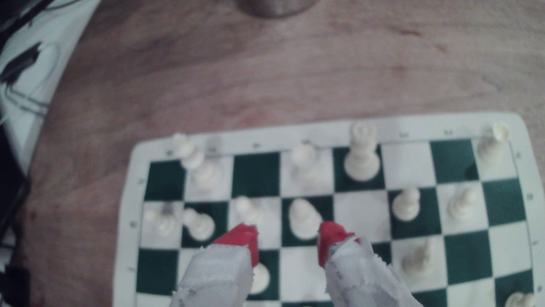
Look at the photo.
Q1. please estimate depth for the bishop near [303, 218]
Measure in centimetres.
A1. About 22.3 centimetres.

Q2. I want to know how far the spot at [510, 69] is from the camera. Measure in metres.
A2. About 0.275 metres.

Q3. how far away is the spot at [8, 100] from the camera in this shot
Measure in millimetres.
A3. About 420 millimetres.

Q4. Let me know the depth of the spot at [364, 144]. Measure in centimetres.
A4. About 22.0 centimetres.

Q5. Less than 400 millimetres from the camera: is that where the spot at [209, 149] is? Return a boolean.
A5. True

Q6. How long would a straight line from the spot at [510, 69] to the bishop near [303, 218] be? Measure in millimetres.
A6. About 241 millimetres.

